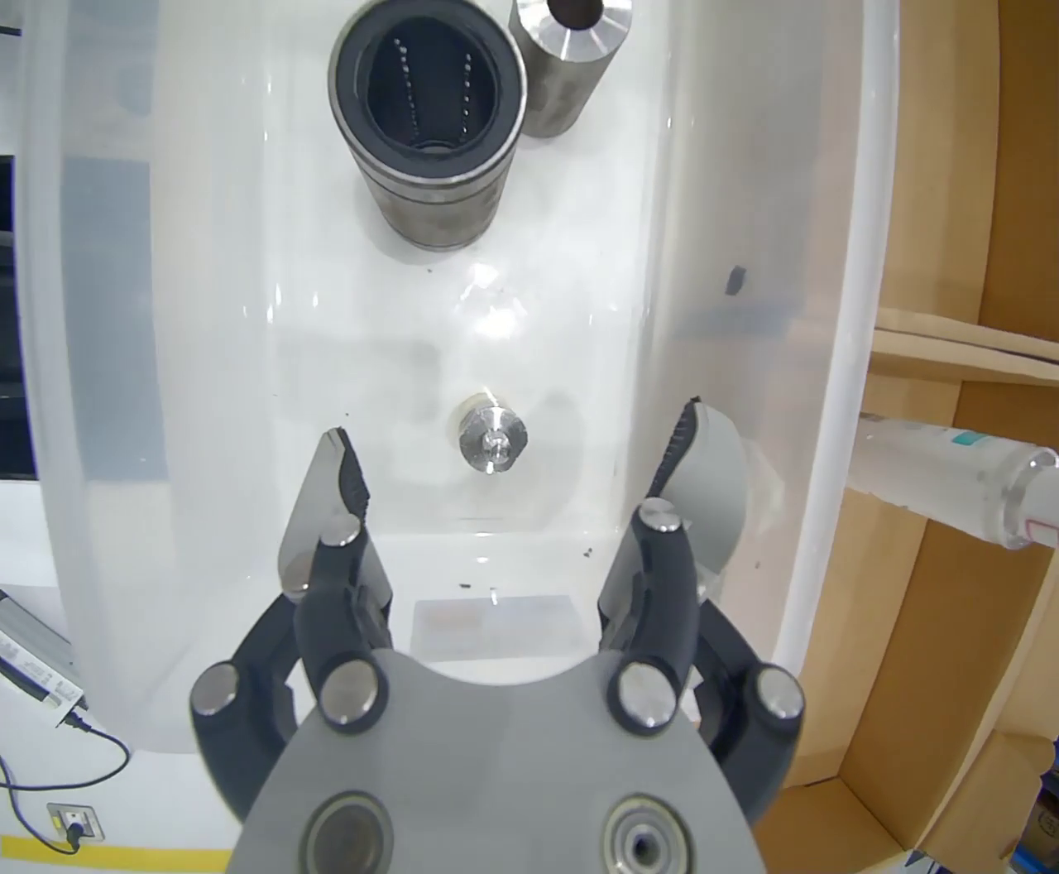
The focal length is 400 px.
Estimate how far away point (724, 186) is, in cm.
14.1
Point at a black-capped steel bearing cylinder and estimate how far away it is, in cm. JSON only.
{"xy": [427, 125], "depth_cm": 14.4}
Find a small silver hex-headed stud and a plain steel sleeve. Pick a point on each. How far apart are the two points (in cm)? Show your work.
Small silver hex-headed stud: pixel (492, 439), depth ≈ 14.0 cm
Plain steel sleeve: pixel (566, 67), depth ≈ 12.0 cm
Offset in the image plane ≈ 12.1 cm
Depth offset = 14.0 − 12.0 = 2.0 cm
Distance = √(offset in the image plane² + depth offset²) = √(12.1² + 2.0²) = 12.3 cm
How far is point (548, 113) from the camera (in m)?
0.147
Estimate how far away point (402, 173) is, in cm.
10.1
